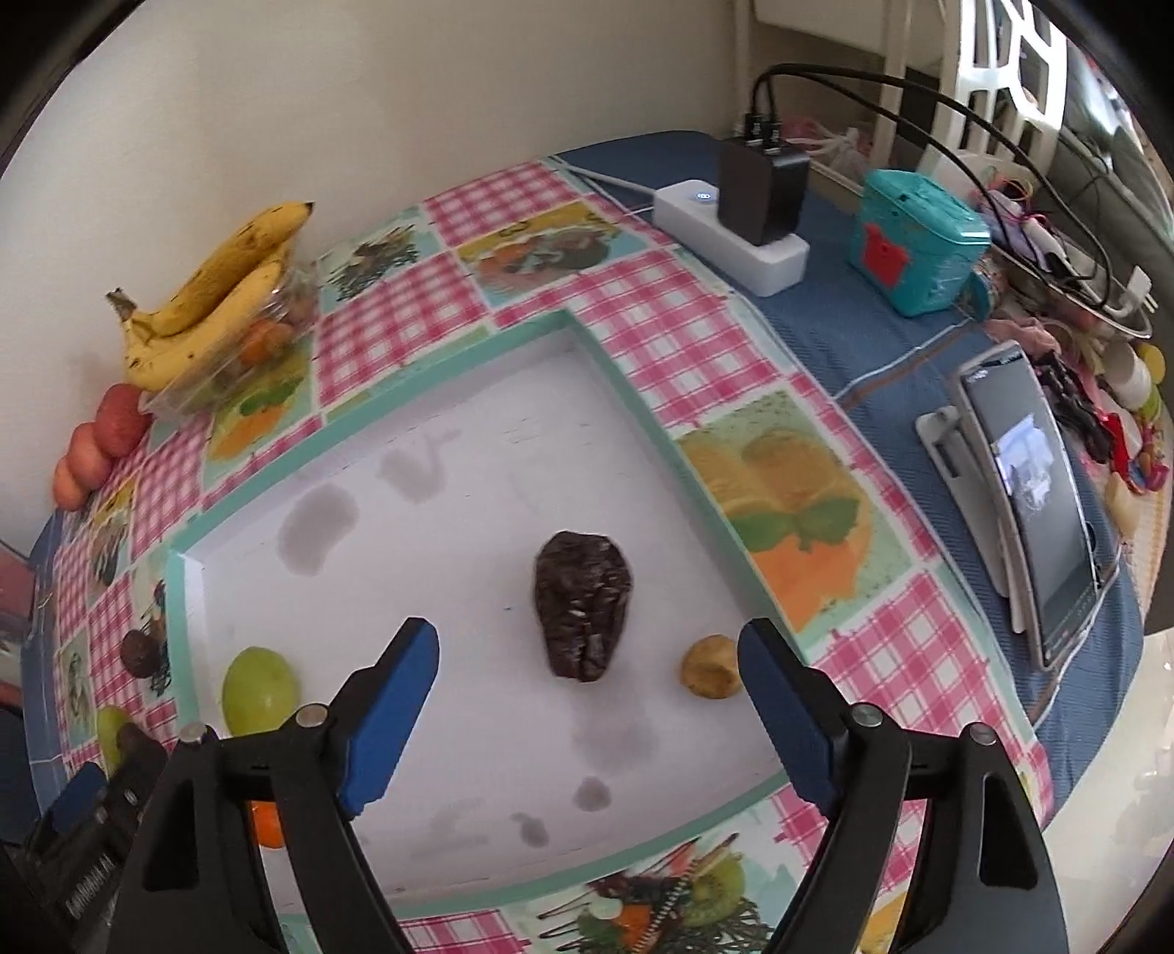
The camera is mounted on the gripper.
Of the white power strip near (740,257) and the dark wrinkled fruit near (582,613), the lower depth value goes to the dark wrinkled fruit.
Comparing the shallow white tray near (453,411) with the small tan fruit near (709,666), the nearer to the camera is the small tan fruit.
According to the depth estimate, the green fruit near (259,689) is 0.147 meters from the camera.
